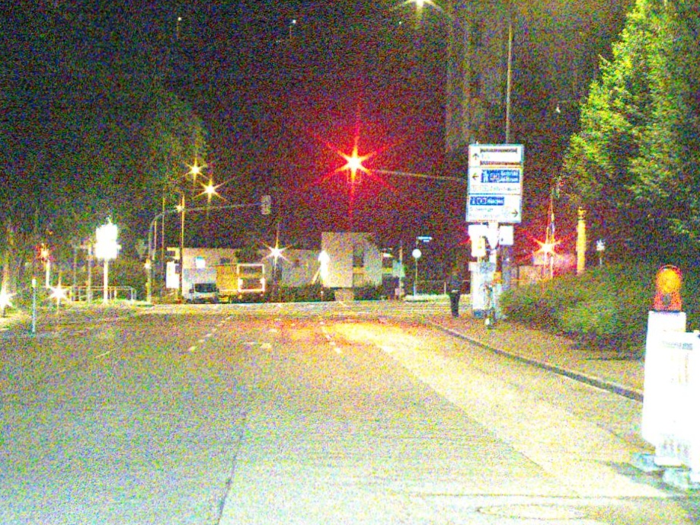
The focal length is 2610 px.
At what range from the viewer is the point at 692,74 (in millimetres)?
46148

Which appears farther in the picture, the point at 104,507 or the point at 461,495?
the point at 461,495

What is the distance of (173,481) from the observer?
19.2 metres

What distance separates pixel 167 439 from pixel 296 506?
6754 millimetres

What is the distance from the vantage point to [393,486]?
1926 centimetres

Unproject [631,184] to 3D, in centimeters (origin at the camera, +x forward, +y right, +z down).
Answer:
(5012, 540, -150)

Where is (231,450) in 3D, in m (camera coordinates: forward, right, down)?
(22.65, -1.03, 1.62)

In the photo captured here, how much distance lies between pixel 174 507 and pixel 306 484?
7.42 ft

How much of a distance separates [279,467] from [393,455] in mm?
1864

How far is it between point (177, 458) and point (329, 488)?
10.6 ft

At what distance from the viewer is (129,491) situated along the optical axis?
18310mm

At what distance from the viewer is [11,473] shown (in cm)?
1969

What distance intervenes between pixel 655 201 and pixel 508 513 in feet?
107

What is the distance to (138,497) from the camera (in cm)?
1770

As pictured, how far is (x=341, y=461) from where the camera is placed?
21.3 meters

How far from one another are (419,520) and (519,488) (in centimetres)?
252

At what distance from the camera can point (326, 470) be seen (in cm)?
2040

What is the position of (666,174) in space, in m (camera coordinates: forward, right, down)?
(46.33, 5.61, -1.54)

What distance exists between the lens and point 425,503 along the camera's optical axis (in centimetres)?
1784
